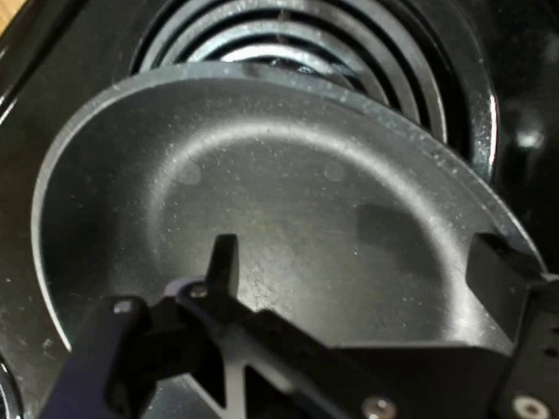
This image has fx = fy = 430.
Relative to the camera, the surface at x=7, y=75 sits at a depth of 11.9 inches.
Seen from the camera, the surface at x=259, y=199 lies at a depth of 9.9 inches.
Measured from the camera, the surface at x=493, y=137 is 8.2 inches away.
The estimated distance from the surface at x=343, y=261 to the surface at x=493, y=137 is 3.9 inches.
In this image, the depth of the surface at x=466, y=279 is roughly 6.5 inches.
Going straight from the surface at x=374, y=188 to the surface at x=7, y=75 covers 10.6 inches.
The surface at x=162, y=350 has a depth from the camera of 4.4 inches.
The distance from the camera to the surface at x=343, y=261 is 9.6 inches.
